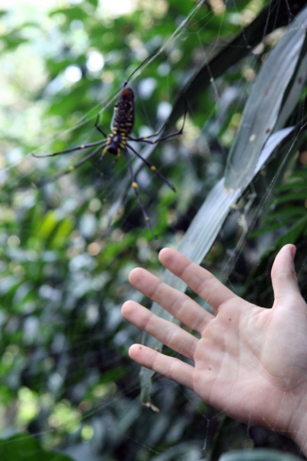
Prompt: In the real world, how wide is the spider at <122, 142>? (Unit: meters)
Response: About 0.124 m across.

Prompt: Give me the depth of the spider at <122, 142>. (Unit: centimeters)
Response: 40.1 cm from the camera.

